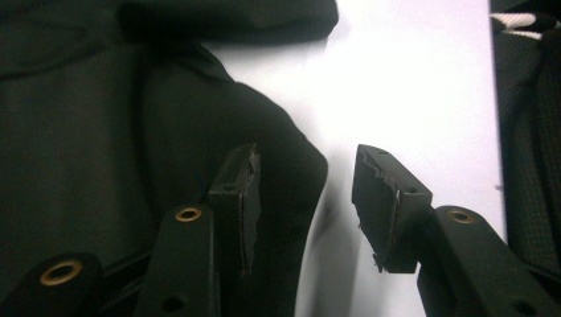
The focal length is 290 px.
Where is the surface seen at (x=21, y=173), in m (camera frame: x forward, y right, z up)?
(0.121, -0.109, -0.006)

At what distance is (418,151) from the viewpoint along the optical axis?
126 mm

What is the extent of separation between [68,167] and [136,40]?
0.08 meters

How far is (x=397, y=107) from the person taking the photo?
13.5 centimetres

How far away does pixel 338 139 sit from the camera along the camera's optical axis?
5.16 inches

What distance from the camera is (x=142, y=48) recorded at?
0.515ft

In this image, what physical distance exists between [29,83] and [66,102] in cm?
2.6

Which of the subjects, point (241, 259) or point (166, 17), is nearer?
point (241, 259)

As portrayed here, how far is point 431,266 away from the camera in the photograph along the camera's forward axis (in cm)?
6.2

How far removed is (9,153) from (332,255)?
145mm

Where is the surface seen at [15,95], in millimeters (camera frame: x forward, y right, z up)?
(141, -131, 31)

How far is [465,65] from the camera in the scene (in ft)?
0.46

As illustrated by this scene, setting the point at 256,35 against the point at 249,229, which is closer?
the point at 249,229

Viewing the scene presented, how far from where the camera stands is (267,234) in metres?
0.10

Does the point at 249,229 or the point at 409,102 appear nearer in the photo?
the point at 249,229

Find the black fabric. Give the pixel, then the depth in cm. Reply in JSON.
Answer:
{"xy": [278, 151], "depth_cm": 11.4}

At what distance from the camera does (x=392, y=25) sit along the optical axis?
0.15 metres

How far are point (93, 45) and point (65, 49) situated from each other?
0.049 ft
